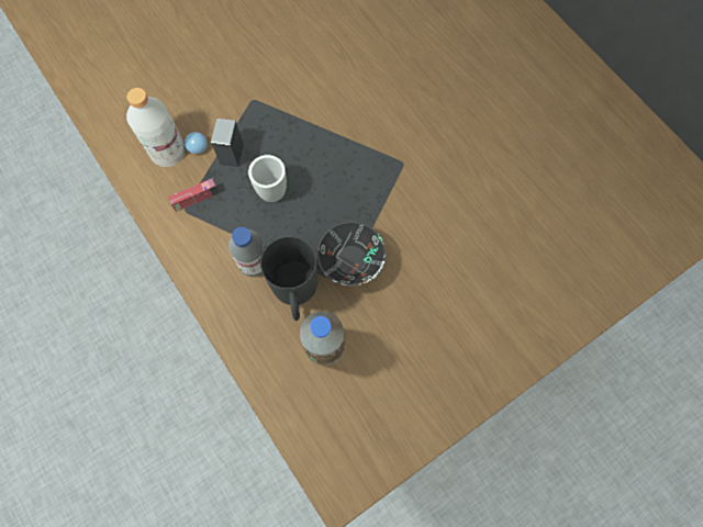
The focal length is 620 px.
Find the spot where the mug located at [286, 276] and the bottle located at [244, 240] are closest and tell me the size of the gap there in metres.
0.013 metres.

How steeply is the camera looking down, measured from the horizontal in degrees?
71°.

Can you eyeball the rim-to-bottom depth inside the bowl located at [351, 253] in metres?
0.035 metres.

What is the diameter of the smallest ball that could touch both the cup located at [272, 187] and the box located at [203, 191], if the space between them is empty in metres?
0.067 metres.

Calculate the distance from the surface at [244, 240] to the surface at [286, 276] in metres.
0.136 metres.

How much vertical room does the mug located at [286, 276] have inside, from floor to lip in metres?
0.110 metres.

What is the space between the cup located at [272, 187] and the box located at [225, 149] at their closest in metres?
0.049 metres.

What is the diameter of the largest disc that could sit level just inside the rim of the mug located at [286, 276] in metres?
0.086 metres.

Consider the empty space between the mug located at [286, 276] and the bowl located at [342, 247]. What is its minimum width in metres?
0.007 metres.

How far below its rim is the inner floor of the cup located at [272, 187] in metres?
0.073 metres.

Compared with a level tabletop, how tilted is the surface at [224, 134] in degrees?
0°.

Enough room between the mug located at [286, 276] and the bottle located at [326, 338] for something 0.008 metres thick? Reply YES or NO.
YES.

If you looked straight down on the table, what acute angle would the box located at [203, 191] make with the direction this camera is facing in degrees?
65°.

